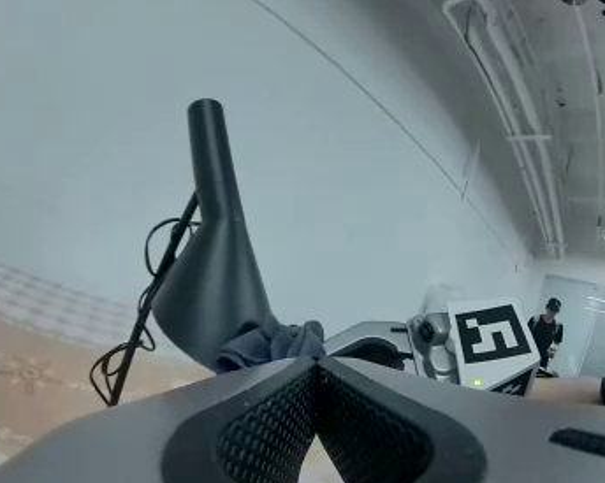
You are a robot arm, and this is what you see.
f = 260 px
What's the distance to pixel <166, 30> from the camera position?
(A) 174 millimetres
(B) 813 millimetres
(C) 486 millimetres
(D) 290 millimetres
(B)

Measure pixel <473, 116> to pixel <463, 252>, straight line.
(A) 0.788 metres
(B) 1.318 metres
(B)

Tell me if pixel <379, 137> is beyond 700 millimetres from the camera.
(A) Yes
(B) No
(A)

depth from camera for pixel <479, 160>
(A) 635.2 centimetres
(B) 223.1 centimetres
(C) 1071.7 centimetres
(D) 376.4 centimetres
(B)

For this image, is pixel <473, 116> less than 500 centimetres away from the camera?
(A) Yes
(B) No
(A)

